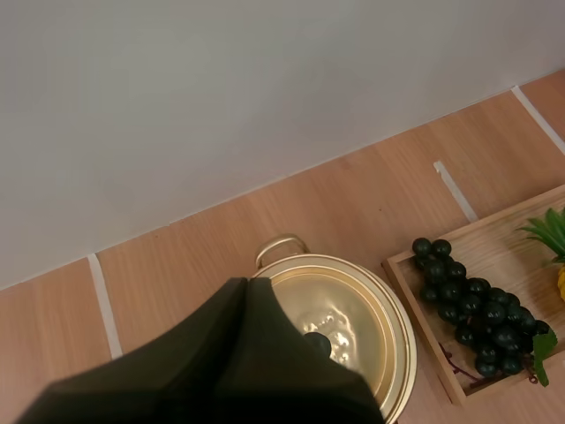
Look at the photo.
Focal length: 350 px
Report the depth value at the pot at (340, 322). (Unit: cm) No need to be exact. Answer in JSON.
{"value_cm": 35}
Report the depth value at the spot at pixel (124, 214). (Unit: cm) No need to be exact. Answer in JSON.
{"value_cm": 43}
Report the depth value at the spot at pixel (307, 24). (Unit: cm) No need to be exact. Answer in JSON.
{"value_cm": 31}
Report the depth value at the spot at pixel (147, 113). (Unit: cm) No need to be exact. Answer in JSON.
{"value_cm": 32}
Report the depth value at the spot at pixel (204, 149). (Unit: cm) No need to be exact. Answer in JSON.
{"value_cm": 39}
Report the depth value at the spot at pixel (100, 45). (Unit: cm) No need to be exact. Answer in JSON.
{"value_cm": 25}
